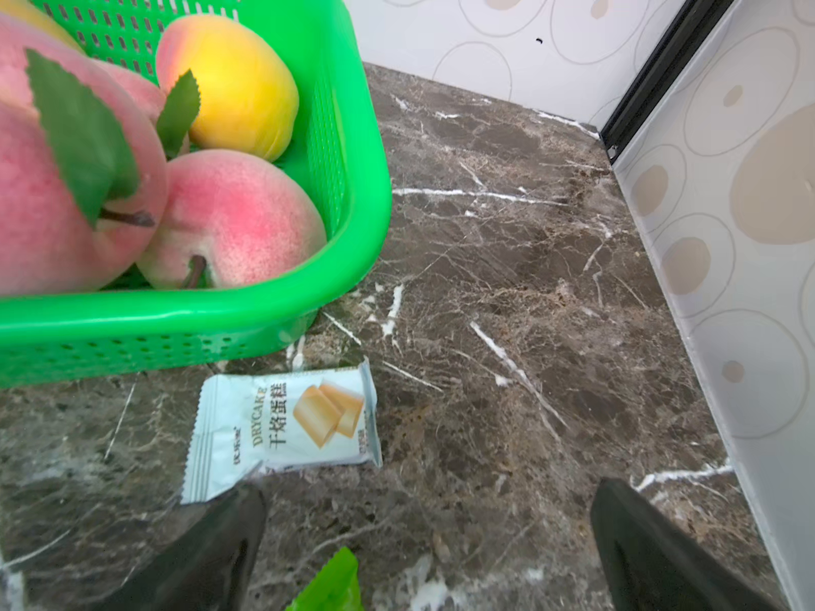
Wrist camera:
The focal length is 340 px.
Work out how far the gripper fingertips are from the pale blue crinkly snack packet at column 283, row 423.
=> 99 millimeters.
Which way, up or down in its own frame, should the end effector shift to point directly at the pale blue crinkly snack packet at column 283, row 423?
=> Down.
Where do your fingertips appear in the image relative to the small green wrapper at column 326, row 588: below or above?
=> Above.
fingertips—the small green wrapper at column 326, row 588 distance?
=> 86 millimeters.
